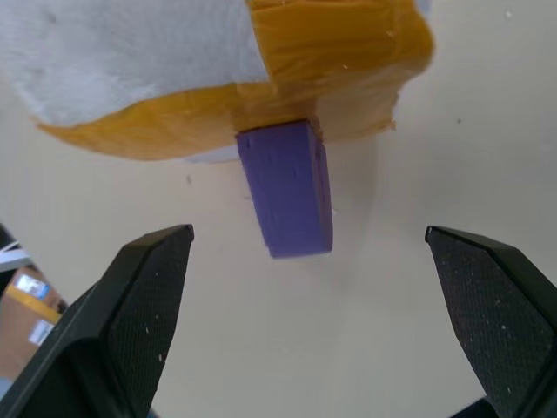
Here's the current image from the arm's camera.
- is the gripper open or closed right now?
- It's open
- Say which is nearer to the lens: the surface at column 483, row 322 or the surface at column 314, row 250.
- The surface at column 483, row 322
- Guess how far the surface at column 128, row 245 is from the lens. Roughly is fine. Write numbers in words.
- Eight centimetres
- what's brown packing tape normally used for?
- It's normally used to seal boxes and packages.
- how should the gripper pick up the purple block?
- Close the fingers on its two long sides and lift it straight up.
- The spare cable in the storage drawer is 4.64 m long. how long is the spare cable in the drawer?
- 4.64 m
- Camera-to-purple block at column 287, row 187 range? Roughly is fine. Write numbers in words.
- Eleven centimetres
